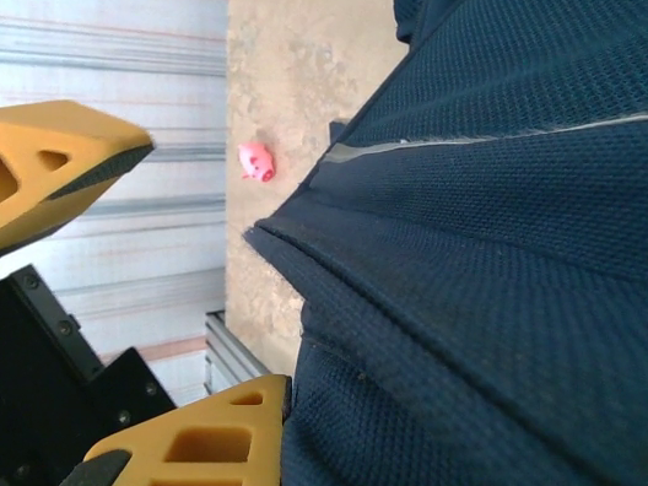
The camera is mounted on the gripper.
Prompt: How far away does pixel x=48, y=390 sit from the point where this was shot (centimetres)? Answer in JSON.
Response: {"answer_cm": 13.8}

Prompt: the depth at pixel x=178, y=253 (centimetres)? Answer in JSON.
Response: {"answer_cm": 70.0}

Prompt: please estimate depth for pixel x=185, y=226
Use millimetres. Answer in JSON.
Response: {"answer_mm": 693}

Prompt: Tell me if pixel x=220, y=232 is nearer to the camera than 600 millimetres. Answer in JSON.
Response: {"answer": false}

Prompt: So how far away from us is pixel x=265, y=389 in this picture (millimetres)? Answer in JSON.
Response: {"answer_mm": 83}

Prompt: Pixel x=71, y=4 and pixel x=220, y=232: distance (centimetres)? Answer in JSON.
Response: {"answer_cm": 35.6}

